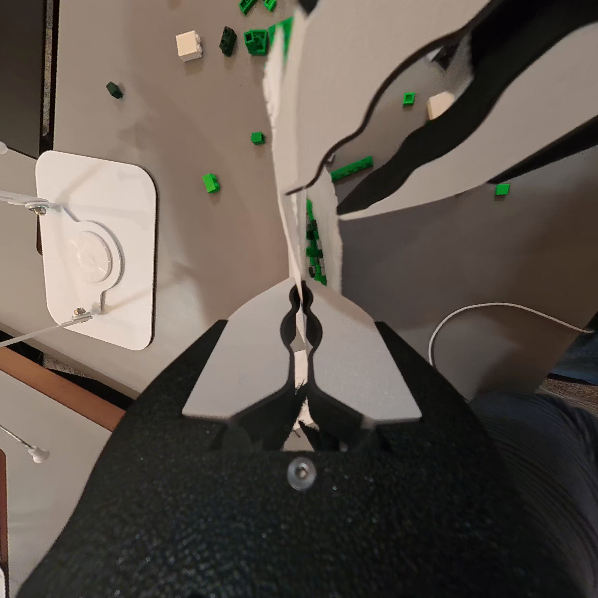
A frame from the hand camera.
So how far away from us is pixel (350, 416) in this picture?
about 6.5 cm
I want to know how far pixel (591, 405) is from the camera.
about 76.6 cm
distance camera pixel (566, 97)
about 6.1 cm
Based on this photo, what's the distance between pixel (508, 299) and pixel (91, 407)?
about 49.8 cm
